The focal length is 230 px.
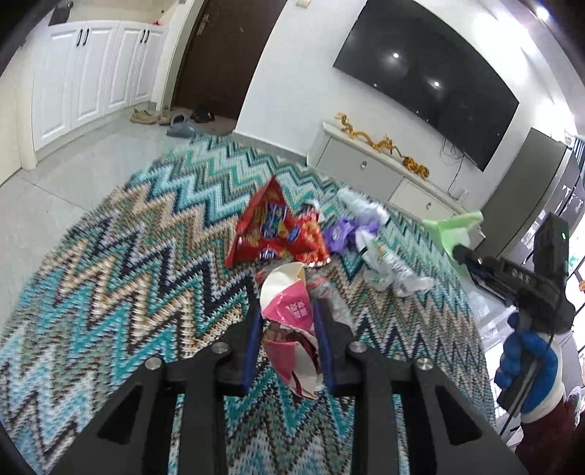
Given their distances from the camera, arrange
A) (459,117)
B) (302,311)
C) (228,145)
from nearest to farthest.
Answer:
(302,311)
(228,145)
(459,117)

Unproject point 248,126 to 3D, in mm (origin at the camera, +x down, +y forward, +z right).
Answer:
(-917, 1519, -308)

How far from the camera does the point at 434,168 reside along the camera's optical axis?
152.3cm

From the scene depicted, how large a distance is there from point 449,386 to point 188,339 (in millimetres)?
155

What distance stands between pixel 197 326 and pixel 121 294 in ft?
0.222

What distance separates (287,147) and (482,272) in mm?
1647

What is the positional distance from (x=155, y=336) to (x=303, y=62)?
167.2 centimetres

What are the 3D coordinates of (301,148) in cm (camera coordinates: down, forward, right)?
(-74.6, 160.2, 9.6)

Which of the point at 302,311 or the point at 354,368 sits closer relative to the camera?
the point at 354,368

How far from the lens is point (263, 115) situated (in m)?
1.451

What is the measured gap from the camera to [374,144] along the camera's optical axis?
4.514ft

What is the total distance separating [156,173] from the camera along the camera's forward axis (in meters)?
0.250

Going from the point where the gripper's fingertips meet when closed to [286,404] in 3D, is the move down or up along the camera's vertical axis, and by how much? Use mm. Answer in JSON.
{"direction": "down", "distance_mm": 76}

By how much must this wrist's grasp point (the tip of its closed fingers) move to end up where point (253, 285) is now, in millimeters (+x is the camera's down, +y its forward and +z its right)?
(0, 64, -31)

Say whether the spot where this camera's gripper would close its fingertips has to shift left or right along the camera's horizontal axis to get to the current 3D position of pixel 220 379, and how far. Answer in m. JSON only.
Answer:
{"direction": "left", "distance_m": 0.023}

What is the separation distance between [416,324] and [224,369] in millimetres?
248

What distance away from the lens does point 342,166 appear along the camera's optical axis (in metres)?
1.362

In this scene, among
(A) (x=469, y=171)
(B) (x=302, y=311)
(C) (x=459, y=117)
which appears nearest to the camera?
(B) (x=302, y=311)

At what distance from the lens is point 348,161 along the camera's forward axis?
1.331 meters

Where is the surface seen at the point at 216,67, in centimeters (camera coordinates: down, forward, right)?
(-175.4, 159.8, -70.8)

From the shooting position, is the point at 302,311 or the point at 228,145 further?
the point at 228,145

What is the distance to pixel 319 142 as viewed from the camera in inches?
51.96

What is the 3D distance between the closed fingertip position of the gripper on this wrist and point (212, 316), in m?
0.068

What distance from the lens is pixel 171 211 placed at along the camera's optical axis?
0.217 metres

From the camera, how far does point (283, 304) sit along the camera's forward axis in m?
0.110

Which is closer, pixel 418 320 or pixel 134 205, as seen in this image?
pixel 134 205

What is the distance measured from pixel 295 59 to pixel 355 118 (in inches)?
23.93
